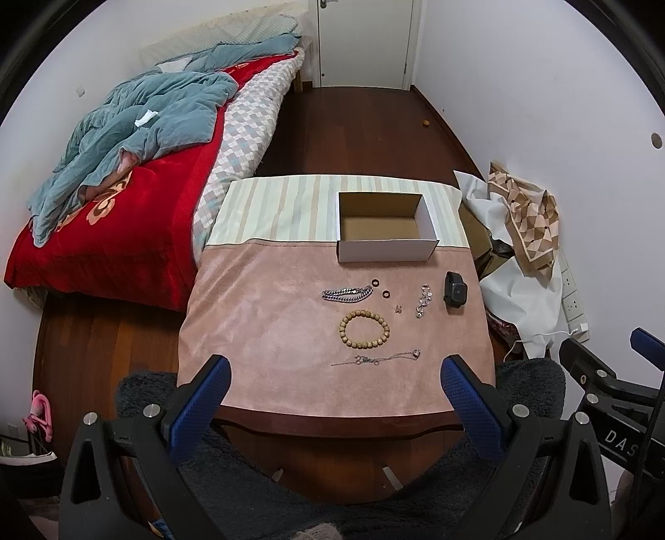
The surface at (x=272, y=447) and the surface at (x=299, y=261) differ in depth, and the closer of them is the surface at (x=299, y=261).
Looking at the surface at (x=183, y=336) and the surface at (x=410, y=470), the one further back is the surface at (x=410, y=470).
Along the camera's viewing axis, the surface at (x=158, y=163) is 59.6 centimetres out.
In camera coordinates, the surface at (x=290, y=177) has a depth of 60.2 centimetres.
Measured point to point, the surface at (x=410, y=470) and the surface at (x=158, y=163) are 128.6 centimetres apart.
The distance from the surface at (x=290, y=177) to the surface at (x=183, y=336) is 44.7 centimetres.
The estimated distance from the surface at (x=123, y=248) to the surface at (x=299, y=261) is 48.2 centimetres.
